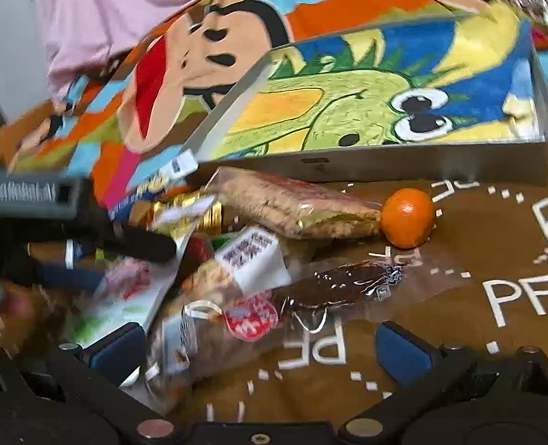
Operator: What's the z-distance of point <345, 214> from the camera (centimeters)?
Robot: approximately 18.3 cm
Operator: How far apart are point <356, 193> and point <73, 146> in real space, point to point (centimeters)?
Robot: approximately 43.4 cm
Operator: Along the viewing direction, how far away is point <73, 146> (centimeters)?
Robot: approximately 46.8 cm
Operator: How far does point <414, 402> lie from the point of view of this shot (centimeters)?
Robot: approximately 6.2 cm
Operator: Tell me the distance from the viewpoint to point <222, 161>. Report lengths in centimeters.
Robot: approximately 31.3 cm
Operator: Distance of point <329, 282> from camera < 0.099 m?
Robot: no
